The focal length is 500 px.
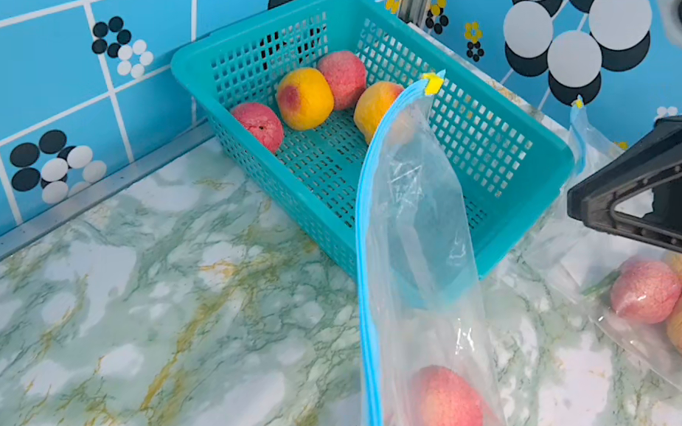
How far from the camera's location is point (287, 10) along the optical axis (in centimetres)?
56.6

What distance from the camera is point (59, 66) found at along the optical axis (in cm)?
44.1

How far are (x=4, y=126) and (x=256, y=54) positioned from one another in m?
0.249

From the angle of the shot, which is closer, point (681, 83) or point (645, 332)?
point (645, 332)

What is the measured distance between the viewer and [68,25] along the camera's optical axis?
1.399 ft

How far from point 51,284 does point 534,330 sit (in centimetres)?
46.1

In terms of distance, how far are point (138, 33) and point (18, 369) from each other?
0.293m

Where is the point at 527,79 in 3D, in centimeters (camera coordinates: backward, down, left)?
(-75.8, -19.5, -29.3)

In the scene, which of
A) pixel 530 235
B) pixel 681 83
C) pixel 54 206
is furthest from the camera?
pixel 681 83

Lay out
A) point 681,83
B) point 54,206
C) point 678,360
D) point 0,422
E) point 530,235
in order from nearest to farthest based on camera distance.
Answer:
point 0,422
point 678,360
point 54,206
point 530,235
point 681,83

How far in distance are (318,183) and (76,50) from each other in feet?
0.849

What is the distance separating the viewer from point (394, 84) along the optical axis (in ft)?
1.866

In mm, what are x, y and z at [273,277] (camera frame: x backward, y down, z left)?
(-490, 59, 64)

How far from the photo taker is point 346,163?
1.925 ft

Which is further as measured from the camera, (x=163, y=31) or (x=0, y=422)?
(x=163, y=31)

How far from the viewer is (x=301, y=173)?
1.869 feet

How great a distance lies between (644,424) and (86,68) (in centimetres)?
60.3

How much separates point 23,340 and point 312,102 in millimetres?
348

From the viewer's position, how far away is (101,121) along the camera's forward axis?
0.507 metres

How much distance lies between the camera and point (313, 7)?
1.916 ft

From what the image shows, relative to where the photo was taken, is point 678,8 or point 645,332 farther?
point 645,332

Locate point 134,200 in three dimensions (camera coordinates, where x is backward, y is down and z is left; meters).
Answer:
(-0.521, -0.012, 0.210)

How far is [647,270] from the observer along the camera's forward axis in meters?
0.486
